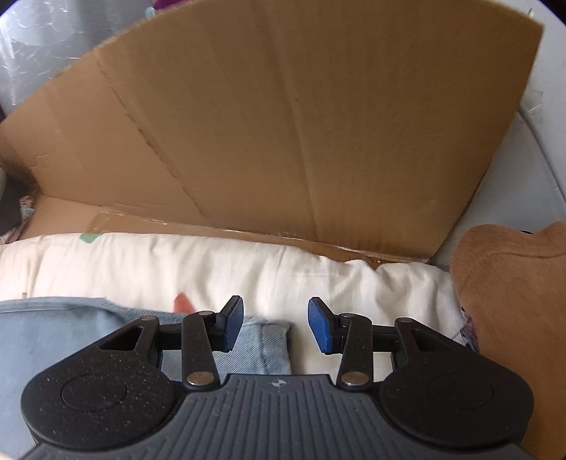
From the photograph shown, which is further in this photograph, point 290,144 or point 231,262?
point 231,262

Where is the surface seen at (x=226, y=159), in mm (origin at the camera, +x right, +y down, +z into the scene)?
(-36, -55, 168)

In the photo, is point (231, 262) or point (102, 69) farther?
point (231, 262)

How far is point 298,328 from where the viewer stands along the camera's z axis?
167 millimetres

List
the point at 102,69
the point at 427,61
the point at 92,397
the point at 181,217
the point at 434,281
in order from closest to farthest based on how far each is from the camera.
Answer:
the point at 92,397 → the point at 427,61 → the point at 102,69 → the point at 434,281 → the point at 181,217

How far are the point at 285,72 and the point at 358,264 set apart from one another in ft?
0.458

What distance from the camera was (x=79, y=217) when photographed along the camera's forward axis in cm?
32.9

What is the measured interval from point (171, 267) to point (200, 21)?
0.624 ft

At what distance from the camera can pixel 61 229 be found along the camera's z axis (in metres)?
0.320

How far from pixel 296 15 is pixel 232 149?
0.316ft

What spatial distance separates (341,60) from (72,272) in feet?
1.063

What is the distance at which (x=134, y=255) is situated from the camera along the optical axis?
0.236 meters

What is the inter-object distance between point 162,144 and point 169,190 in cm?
6.8

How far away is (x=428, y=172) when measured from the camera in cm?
12.3

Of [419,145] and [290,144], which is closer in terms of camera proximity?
[419,145]

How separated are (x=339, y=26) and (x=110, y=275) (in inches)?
10.71

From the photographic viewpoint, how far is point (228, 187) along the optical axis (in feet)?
0.645

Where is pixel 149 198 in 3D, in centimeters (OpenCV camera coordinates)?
(-14.1, -4.6, 25.6)

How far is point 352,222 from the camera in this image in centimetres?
18.8

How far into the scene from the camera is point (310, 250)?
0.223 m

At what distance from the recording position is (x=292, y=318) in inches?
6.77

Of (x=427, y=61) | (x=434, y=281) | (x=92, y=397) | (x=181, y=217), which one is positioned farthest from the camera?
(x=181, y=217)

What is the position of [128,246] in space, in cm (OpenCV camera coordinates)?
(-16.0, 0.6, 24.6)
